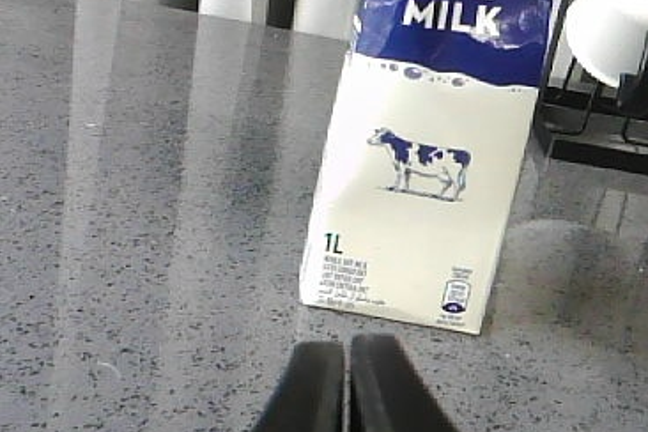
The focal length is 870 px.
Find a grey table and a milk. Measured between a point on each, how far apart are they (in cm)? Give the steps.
Grey table: at (32, 234), depth ≈ 37.0 cm
Milk: at (441, 55), depth ≈ 30.5 cm
Gap in the image plane ≈ 18.1 cm
Depth gap = 37.0 − 30.5 = 6.5 cm
Straight-line distance = √(gap in the image plane² + depth gap²) = √(18.1² + 6.5²) = 19.2 cm
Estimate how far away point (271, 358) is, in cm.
31.8
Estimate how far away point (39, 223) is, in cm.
37.8
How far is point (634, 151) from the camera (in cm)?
58.5
